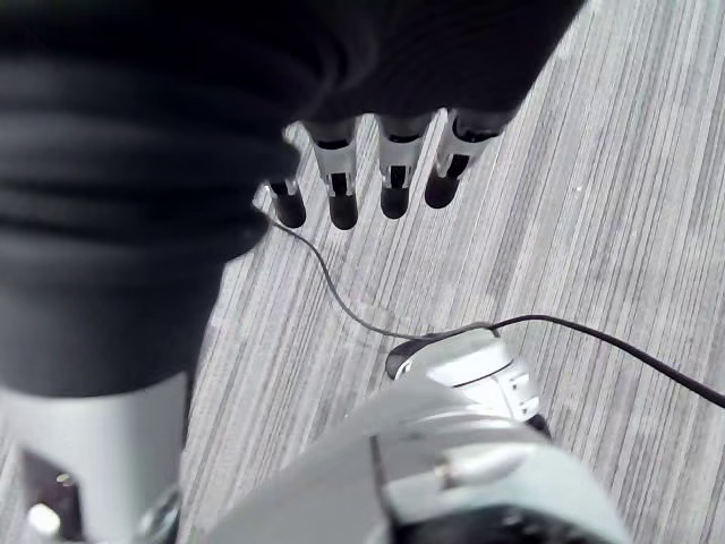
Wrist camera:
Question: The point at (x=170, y=252) — depth? A rough figure will do.
Answer: 48mm.

Question: What's the distance between the point at (x=457, y=381) and the point at (x=614, y=417)? A rough figure will do.
Answer: 415mm.

Question: Let me know how far beyond the point at (x=457, y=381) the point at (x=614, y=417) sits along the viewing direction. A rough figure will do.
Answer: 241mm.

Question: Does the point at (x=242, y=516) lie farther from the camera than the point at (x=344, y=98)?
Answer: Yes.

Question: how far away is the point at (x=512, y=313) from the point at (x=242, y=516)
A rough figure will do.
Answer: 503mm.

Question: From this vantage point, how far off is the point at (x=512, y=313)? A rough figure will do.
Answer: 565mm.

